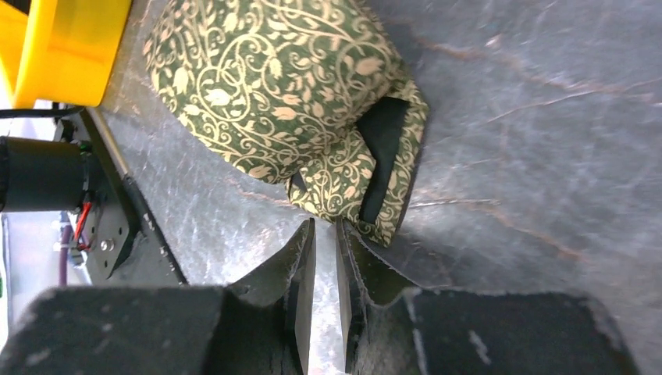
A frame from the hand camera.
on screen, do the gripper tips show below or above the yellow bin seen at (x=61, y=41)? below
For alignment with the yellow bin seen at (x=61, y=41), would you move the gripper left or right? left
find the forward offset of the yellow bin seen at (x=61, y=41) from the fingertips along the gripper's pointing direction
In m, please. 0.177
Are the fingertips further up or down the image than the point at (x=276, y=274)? up
